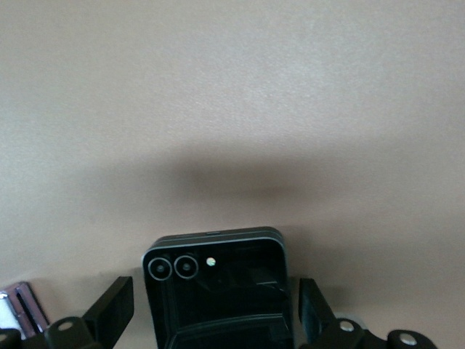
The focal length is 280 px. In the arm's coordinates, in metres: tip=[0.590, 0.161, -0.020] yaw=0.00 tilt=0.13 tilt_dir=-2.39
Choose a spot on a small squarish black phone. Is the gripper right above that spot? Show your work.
Small squarish black phone: at (216, 291)
Going straight down, the gripper lands at: (217, 284)
Gap right in the image ≈ 0.004 m
Gap up in the image ≈ 0.011 m, after correcting for the viewing angle (in raw pixels, the point is below the landing spot)
Image right, in the arm's axes = (cos(yaw), sin(yaw)) = (cos(0.00), sin(0.00)) = (1.000, 0.000)
Image up, in the arm's axes = (-sin(yaw), cos(yaw)) = (0.000, 1.000)
Move = gap right × image right + gap up × image up = 0.004 × (1.000, 0.000) + 0.011 × (0.000, 1.000) = (0.004, 0.011) m
Goal = tip + move = (0.590, 0.161) + (0.004, 0.011) = (0.594, 0.172) m
Length of the move = √(0.004² + 0.011²) = 0.012 m
Lined up (within 0.02 m)? 0.012 < 0.02, so yes
